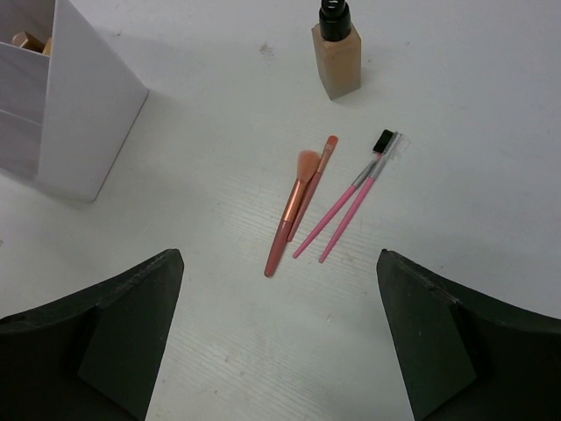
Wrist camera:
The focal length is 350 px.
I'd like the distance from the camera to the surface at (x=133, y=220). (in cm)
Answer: 34.2 cm
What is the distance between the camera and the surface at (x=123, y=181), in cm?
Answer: 35.7 cm
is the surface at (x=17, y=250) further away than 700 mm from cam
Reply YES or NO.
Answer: NO
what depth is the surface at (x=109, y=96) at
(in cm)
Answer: 32.8 cm
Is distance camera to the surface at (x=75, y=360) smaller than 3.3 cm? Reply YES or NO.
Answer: NO
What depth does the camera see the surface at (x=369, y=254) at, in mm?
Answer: 285 mm
